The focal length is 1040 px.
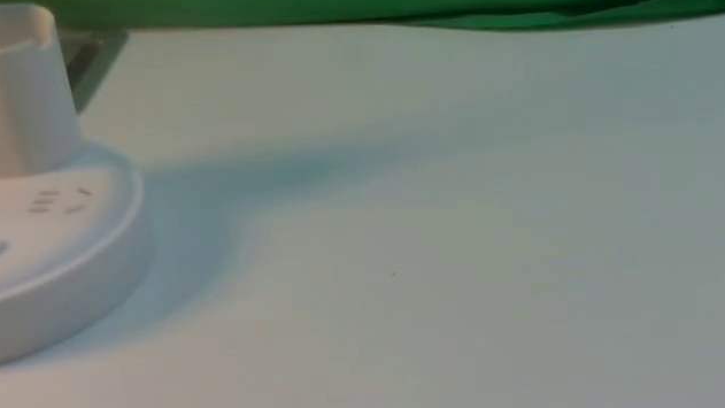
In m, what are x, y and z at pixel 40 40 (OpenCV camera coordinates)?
(-0.128, -0.066, 0.443)

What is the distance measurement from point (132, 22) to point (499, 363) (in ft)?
1.241

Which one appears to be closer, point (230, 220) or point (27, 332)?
point (27, 332)

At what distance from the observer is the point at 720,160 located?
46.9cm

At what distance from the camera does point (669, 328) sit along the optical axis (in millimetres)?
371

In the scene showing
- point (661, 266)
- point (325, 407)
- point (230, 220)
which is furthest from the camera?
point (230, 220)

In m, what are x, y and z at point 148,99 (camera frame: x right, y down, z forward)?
(-0.112, -0.055, 0.572)

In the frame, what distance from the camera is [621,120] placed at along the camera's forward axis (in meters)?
0.512

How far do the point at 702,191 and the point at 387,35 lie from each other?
0.788 feet

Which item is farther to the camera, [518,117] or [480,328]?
[518,117]

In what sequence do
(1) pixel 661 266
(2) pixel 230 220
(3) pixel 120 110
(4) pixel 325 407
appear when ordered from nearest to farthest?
(4) pixel 325 407 → (1) pixel 661 266 → (2) pixel 230 220 → (3) pixel 120 110

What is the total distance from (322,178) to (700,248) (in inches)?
6.87

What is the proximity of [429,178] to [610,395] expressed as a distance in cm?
16.3

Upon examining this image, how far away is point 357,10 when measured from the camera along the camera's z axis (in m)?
0.640

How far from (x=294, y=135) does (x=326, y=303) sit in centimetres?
14.3

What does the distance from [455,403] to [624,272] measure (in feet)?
0.322

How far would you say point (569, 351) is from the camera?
365mm

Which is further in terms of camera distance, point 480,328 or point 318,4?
point 318,4

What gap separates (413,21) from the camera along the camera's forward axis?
0.636 metres

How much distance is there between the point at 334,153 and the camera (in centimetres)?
50.5

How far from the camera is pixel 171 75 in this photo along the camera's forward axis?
596 mm

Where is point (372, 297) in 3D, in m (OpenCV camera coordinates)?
(0.004, 0.036, 0.405)

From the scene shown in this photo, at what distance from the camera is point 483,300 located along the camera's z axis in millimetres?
397
